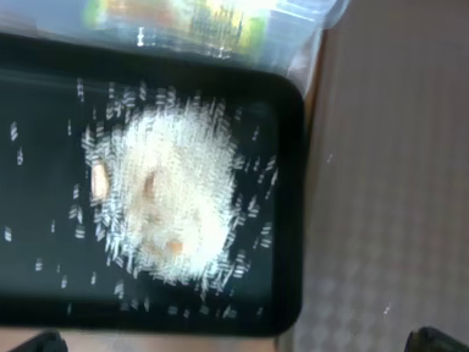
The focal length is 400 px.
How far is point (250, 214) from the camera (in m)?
0.300
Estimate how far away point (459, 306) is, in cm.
31.6
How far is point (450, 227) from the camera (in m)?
0.329
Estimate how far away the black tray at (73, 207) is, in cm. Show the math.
True span ≈ 18.9 cm
Opposite edges: (68, 325), (80, 46)
Apparent span = √((80 − 68)² + (325 − 46)²) = 279 px
Distance from the camera = focal length × true span / apparent span = 400 × 18.9 / 279 = 27.1 cm
